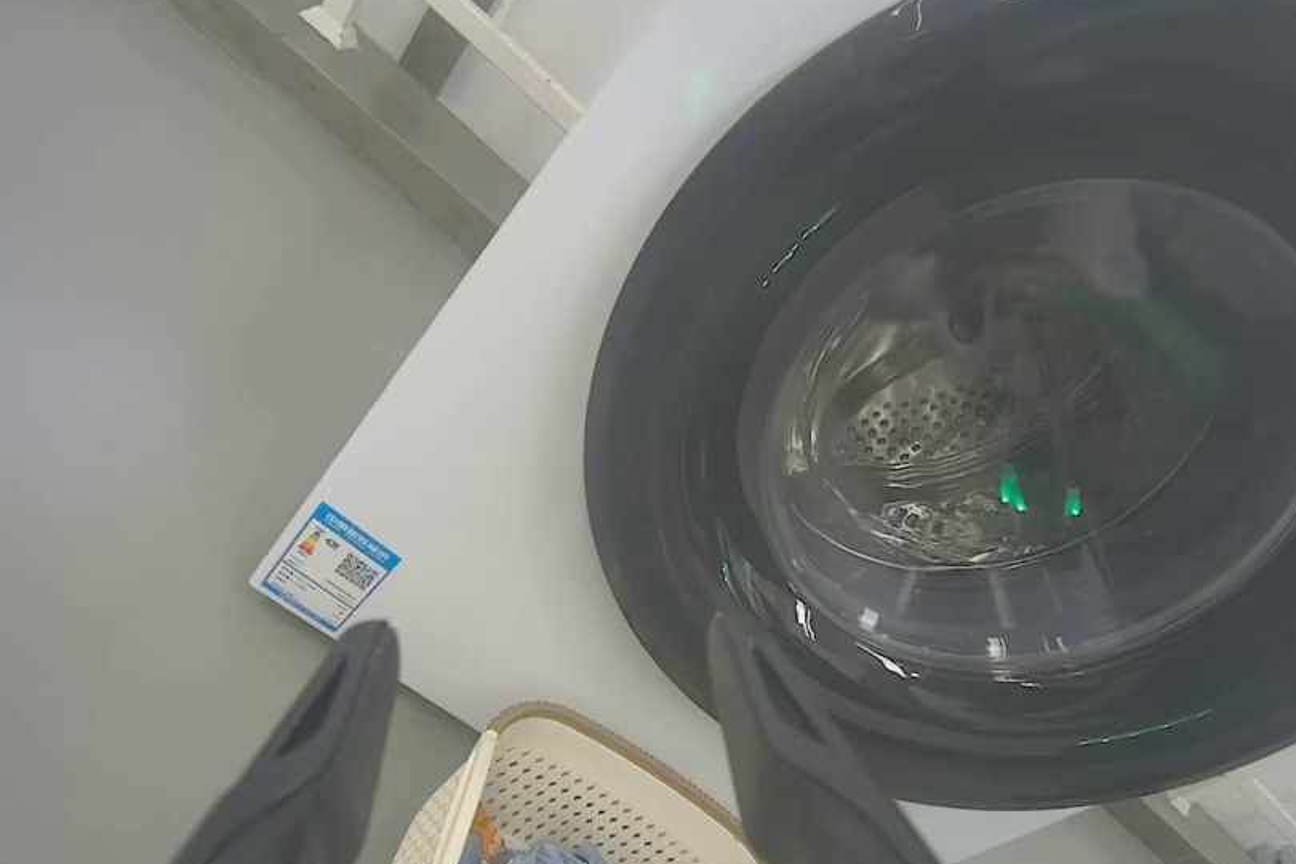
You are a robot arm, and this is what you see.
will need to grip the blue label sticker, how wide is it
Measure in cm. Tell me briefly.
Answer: About 6.4 centimeters, judging by the image.
